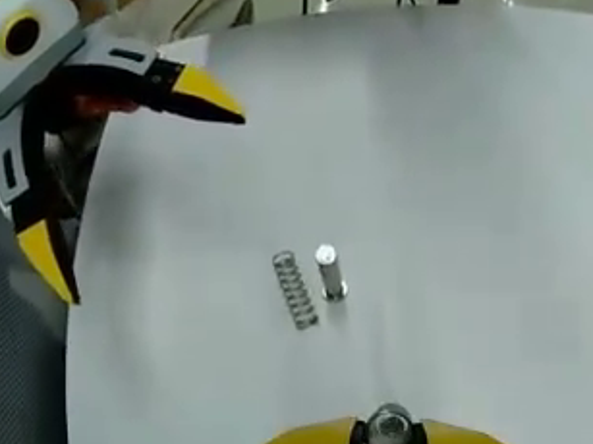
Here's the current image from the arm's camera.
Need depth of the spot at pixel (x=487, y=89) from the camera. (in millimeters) 344 mm
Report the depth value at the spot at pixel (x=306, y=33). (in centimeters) 42.0 cm
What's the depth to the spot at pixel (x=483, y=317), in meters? 0.242 m
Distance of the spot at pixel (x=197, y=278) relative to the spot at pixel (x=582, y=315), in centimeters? 27.7 cm
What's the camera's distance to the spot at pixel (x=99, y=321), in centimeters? 28.7 cm
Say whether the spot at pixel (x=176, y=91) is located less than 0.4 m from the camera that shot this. yes
